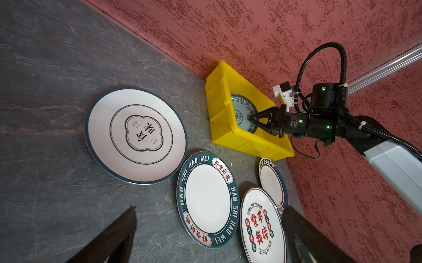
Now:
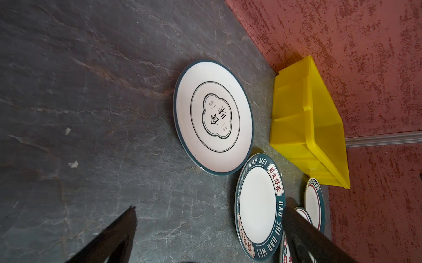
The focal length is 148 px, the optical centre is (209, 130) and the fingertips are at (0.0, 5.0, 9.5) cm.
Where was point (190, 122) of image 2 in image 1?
[112, 146]
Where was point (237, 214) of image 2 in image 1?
[184, 213]
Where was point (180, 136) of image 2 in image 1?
[99, 162]
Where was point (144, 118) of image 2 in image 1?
[56, 156]
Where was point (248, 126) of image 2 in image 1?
[180, 132]
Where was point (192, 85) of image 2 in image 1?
[108, 113]
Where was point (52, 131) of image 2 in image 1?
out of view
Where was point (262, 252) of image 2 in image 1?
[220, 238]
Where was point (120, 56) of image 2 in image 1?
[17, 108]
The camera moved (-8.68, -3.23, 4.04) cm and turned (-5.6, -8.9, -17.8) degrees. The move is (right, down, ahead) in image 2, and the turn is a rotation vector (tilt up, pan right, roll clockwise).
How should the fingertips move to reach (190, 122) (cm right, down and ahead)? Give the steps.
In image 1: (112, 146)
Lens distortion: small
Without the rotation = (112, 146) rotated by (5.6, 8.9, 17.8) degrees = (143, 106)
Parallax in x = 143 - 190 = -47 px
Pixels from centre = 143 - 209 = -66 px
Depth = (focal length × move right - pixels from centre × move ahead) / parallax = (148 × (-8.68) - (-66) × 4.04) / (-47) = (-1284.64 - (-266.64)) / (-47) = -1018 / (-47) = 21.7 cm
Right of the camera ≈ -2.8 cm
Down from the camera ≈ -1.0 cm
Offset = (right, down, depth) - fingertips = (-2.8, -1.0, 21.7) - (0.0, 5.0, 9.5) = (-2.8, -6.0, 12.2) cm
Is that point where the fingertips would close? no
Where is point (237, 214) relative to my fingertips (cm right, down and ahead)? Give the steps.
In image 1: (184, 213)
Lens distortion: small
Without the rotation = (184, 213) rotated by (5.6, 8.9, 17.8) degrees = (187, 186)
Parallax in x = 187 - 237 = -50 px
Pixels from centre = 187 - 209 = -22 px
Depth = (focal length × move right - pixels from centre × move ahead) / parallax = (148 × (-8.68) - (-22) × 4.04) / (-50) = (-1284.64 - (-88.88)) / (-50) = -1195.76 / (-50) = 23.9 cm
Right of the camera ≈ 4.5 cm
Down from the camera ≈ 12.8 cm
Offset = (right, down, depth) - fingertips = (4.5, 12.8, 23.9) - (0.0, 5.0, 9.5) = (4.5, 7.8, 14.4) cm
Is that point where the fingertips would close? no
